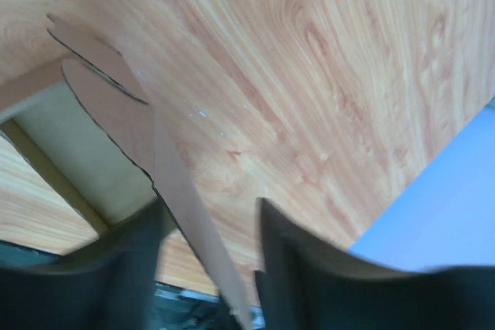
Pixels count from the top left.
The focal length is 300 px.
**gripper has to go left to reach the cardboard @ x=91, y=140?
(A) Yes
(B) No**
(A)

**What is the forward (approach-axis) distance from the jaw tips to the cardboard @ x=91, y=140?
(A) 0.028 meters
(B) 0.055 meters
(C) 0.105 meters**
(C)

